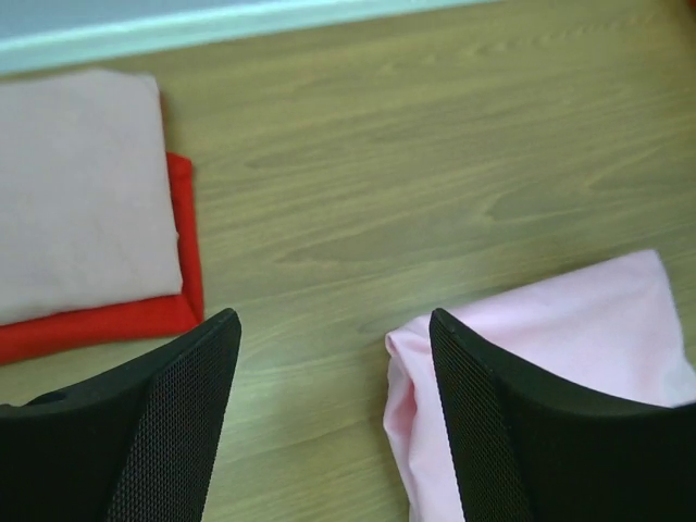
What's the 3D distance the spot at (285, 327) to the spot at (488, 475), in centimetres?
They're about 26.2 cm apart.
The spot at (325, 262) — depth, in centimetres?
The camera is 35.7 cm from the spot at (325, 262).
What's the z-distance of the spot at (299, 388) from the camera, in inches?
The spot at (299, 388) sits about 12.9 in away.
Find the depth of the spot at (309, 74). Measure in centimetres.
Roughly 40.8 cm from the viewpoint.
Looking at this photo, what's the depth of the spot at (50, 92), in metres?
Estimated at 0.343 m.
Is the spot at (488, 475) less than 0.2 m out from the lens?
yes
